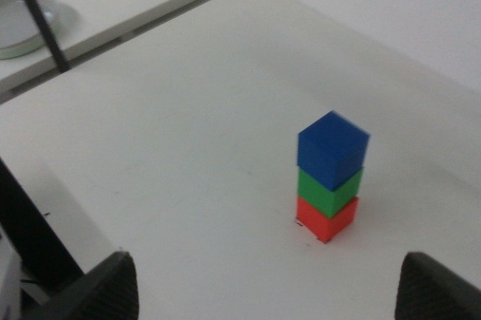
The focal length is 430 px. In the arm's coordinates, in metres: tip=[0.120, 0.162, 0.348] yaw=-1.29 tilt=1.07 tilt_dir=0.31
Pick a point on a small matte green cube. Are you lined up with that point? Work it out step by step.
Small matte green cube: pixel (327, 199)
Going straight down, the gripper lands: below the picture
Error right in the picture: about 0.068 m
Error up in the picture: about 0.218 m
Picture right, in the arm's axes = (cos(yaw), sin(yaw)) = (cos(-1.29), sin(-1.29)) = (0.277, -0.961)
Picture up, in the arm's axes = (-sin(yaw), cos(yaw)) = (0.961, 0.277)
Move = error right * picture right + error up * picture up = 0.068 * (0.277, -0.961) + 0.218 * (0.961, 0.277) = (0.228, -0.005) m
Target = tip + move = (0.120, 0.162) + (0.228, -0.005) = (0.348, 0.157) m
Distance to move = sqrt(0.228^2 + (-0.005)^2) = 0.228 m
Lined up (within 0.02 m)? 0.228 >= 0.02, so no
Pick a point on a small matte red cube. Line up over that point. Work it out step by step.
Small matte red cube: pixel (325, 227)
Going straight down, the gripper lands: below the picture
Error right in the picture: about 0.071 m
Error up in the picture: about 0.218 m
Picture right, in the arm's axes = (cos(yaw), sin(yaw)) = (cos(-1.29), sin(-1.29)) = (0.277, -0.961)
Picture up, in the arm's axes = (-sin(yaw), cos(yaw)) = (0.961, 0.277)
Move = error right * picture right + error up * picture up = 0.071 * (0.277, -0.961) + 0.218 * (0.961, 0.277) = (0.229, -0.008) m
Target = tip + move = (0.120, 0.162) + (0.229, -0.008) = (0.349, 0.154) m
Distance to move = sqrt(0.229^2 + (-0.008)^2) = 0.229 m
Lined up already (within 0.02 m)? 0.229 >= 0.02, so no
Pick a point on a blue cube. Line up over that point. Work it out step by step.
Blue cube: pixel (332, 146)
Going straight down, the gripper lands: below the picture
Error right in the picture: about 0.066 m
Error up in the picture: about 0.228 m
Picture right, in the arm's axes = (cos(yaw), sin(yaw)) = (cos(-1.29), sin(-1.29)) = (0.277, -0.961)
Picture up, in the arm's axes = (-sin(yaw), cos(yaw)) = (0.961, 0.277)
Move = error right * picture right + error up * picture up = 0.066 * (0.277, -0.961) + 0.228 * (0.961, 0.277) = (0.237, 0.000) m
Target = tip + move = (0.120, 0.162) + (0.237, 0.000) = (0.357, 0.162) m
Distance to move = sqrt(0.237^2 + 0.000^2) = 0.237 m
Lined up already (within 0.02 m)? 0.237 >= 0.02, so no
